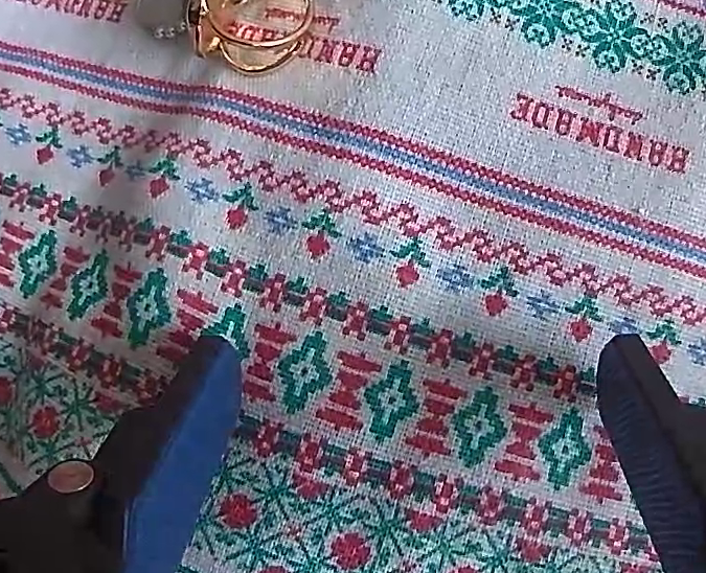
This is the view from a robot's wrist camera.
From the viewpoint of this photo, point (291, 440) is 124 millimetres away.
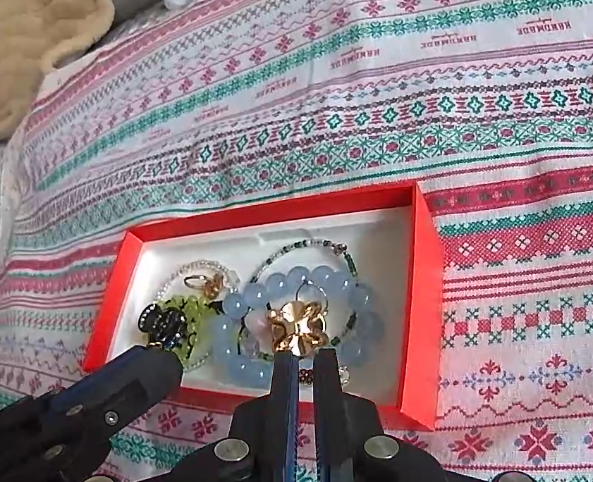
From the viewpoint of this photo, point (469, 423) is 166 millimetres away.
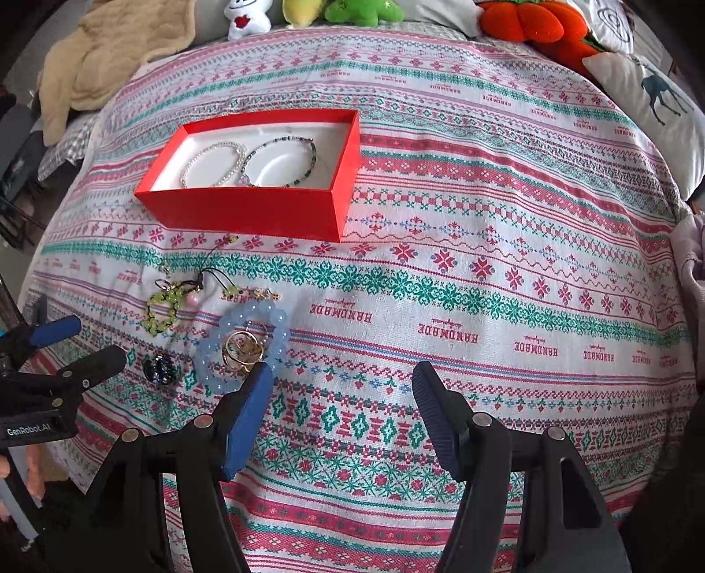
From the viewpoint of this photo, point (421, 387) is 100 millimetres away.
